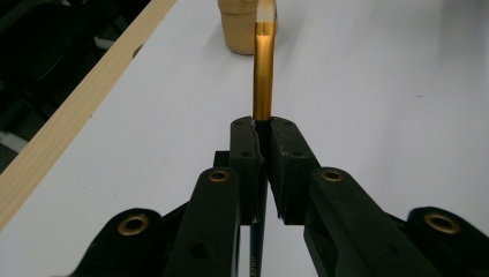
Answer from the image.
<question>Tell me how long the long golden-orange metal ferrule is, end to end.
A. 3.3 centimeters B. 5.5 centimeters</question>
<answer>A. 3.3 centimeters</answer>
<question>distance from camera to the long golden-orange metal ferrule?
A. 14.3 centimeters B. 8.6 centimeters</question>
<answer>B. 8.6 centimeters</answer>
